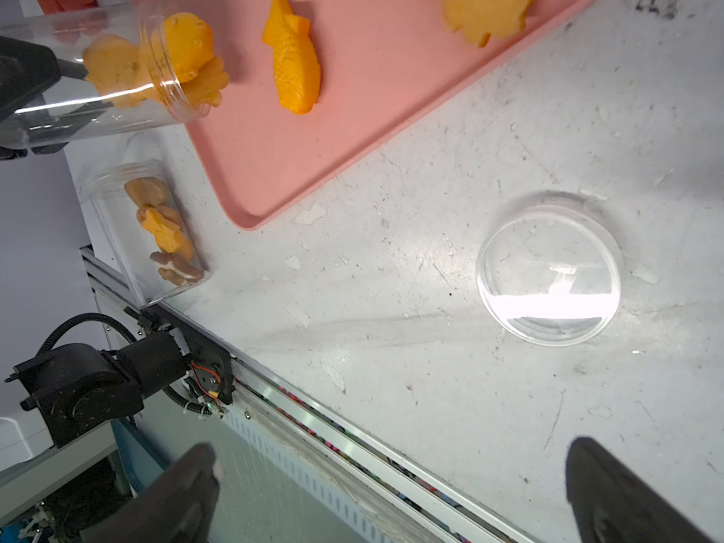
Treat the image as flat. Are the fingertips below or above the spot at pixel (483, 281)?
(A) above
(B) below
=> (B) below
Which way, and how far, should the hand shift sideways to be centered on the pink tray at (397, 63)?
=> 0.1 in right
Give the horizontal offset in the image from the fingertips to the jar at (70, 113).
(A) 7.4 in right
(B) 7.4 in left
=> (B) 7.4 in left
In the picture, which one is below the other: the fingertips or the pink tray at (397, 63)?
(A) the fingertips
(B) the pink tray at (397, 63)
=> (A) the fingertips
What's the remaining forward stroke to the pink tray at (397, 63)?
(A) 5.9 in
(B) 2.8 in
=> (A) 5.9 in
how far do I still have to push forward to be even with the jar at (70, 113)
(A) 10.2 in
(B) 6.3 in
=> (B) 6.3 in
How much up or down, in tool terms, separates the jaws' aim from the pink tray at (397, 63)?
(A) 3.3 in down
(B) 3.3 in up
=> (B) 3.3 in up
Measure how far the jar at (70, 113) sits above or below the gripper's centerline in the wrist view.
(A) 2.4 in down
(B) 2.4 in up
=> (B) 2.4 in up
